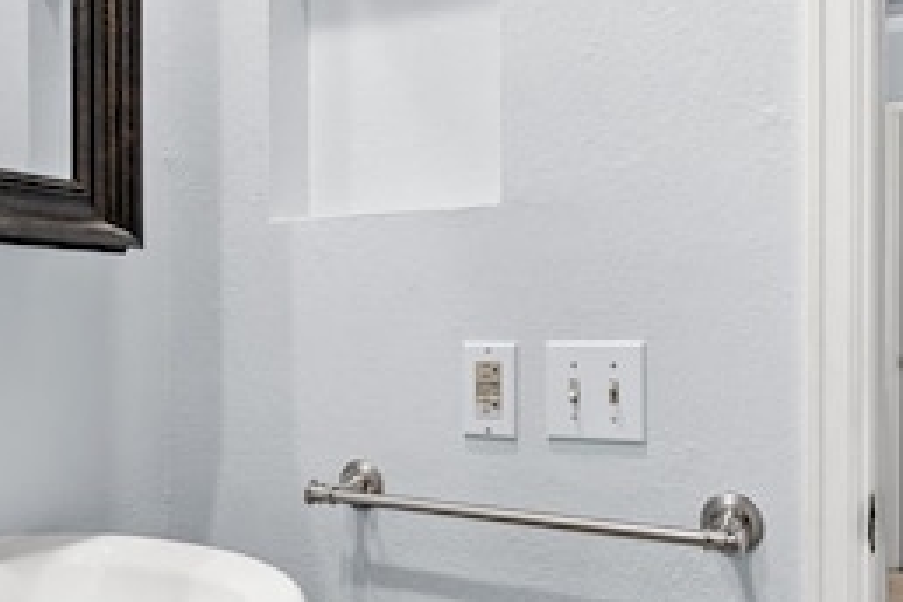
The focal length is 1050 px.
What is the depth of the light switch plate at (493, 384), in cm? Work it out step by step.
Endpoints: (490, 340), (490, 439)
Actual span ≈ 10.9 cm
Span in the image = 439 − 340 = 99 px
Distance = focal length × actual span ÷ span in the image = 1050 × 10.9 ÷ 99 = 115.6 cm
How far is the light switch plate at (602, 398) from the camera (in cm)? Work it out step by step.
Endpoints: (597, 339), (597, 443)
Actual span ≈ 10.8 cm
Span in the image = 443 − 339 = 104 px
Distance = focal length × actual span ÷ span in the image = 1050 × 10.8 ÷ 104 = 109.0 cm
